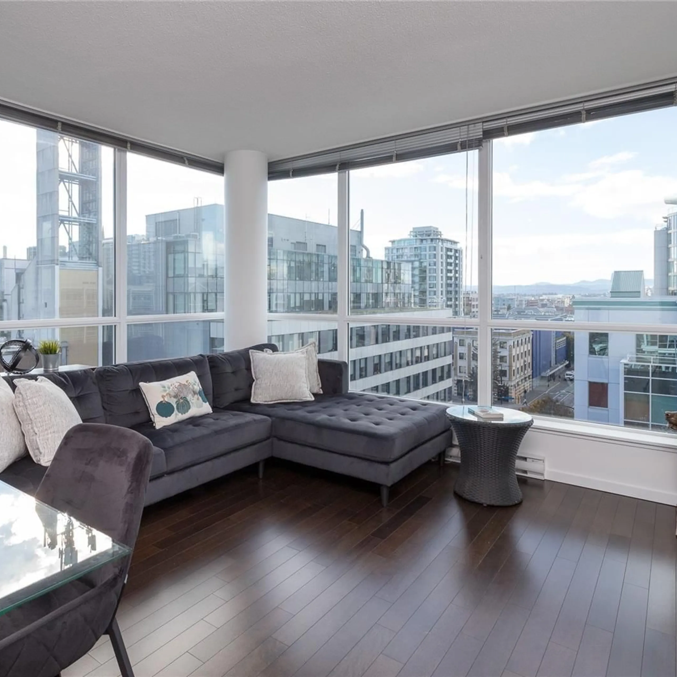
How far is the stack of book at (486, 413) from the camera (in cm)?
332.8
